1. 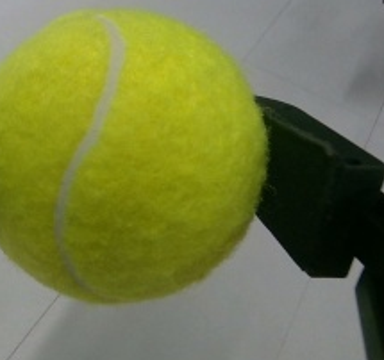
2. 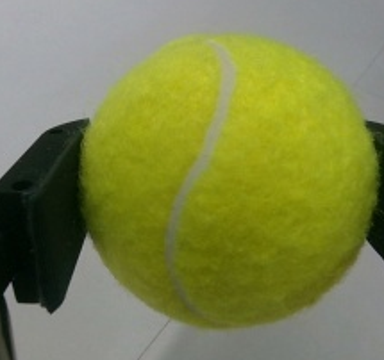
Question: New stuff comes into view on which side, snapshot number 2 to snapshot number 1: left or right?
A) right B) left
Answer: A) right

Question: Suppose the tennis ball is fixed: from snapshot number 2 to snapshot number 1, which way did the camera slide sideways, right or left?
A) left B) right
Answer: B) right

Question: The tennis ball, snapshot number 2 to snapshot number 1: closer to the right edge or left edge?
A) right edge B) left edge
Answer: B) left edge

